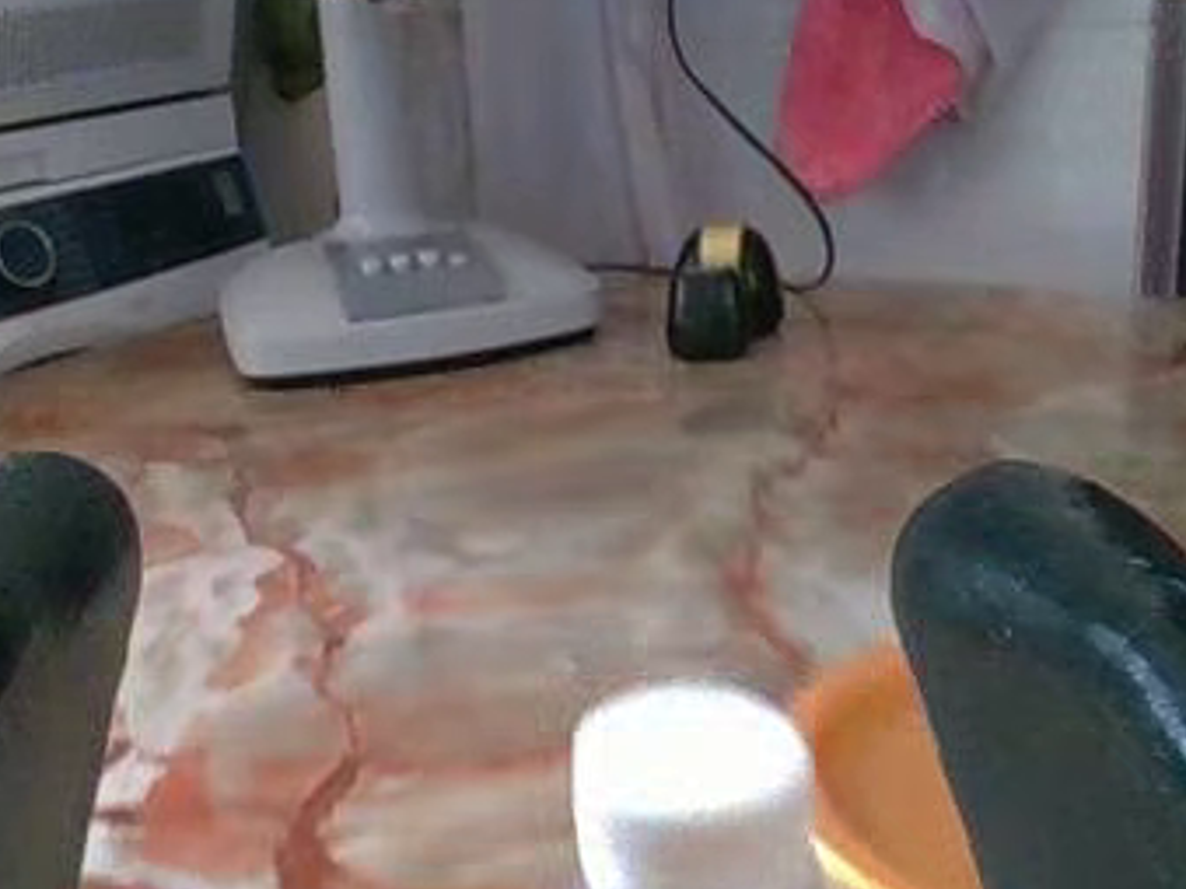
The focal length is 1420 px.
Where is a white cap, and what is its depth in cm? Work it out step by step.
Location: (690, 775)
Edges: (574, 808), (808, 794)
Apparent size = sqrt((808 - 574)**2 + (808 - 794)**2) = 234 px
Physical size ~ 2.8 cm
Depth = focal length * physical size / apparent size = 1420 * 2.8 / 234 = 17.0 cm
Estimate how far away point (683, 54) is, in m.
1.06
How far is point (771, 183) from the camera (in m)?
1.05
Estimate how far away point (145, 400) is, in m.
0.87
